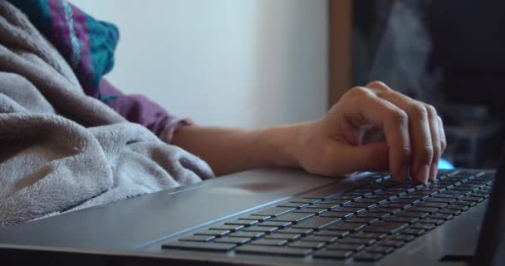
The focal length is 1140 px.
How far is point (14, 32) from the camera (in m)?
1.14
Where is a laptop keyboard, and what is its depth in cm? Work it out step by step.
Pixel: (345, 220)
Endpoints: (164, 248), (490, 190)
Size in the image = sqrt((490 - 164)**2 + (248 - 190)**2) = 331 px
Actual size ~ 24.0 cm
Depth = focal length * actual size / size in the image = 1140 * 24.0 / 331 = 82.7 cm
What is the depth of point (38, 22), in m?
1.18
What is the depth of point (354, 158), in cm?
113.8
